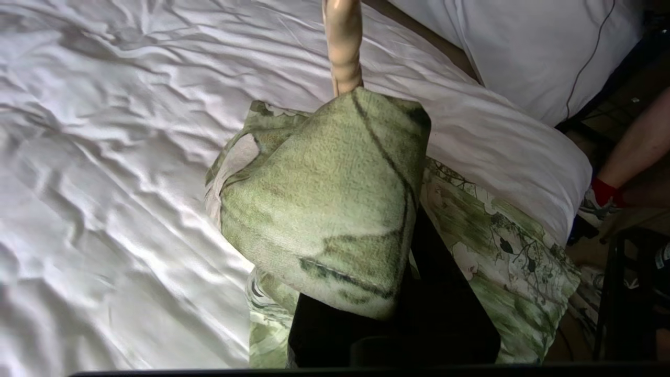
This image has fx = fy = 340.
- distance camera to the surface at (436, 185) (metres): 0.465
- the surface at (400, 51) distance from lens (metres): 0.613
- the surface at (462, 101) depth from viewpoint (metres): 0.570
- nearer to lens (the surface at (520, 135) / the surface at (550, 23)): surface at (520, 135)
